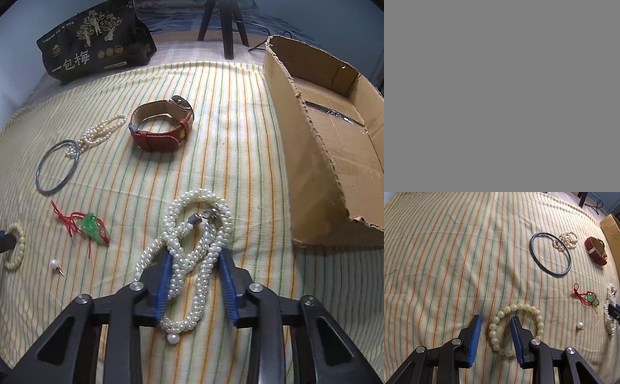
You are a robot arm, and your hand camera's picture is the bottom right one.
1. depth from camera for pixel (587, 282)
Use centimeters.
16.1
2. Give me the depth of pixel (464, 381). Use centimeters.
9.3
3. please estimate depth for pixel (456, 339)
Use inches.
2.9
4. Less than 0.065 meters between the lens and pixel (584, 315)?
no
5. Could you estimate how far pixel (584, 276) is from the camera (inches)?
6.4
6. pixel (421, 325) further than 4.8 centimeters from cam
yes
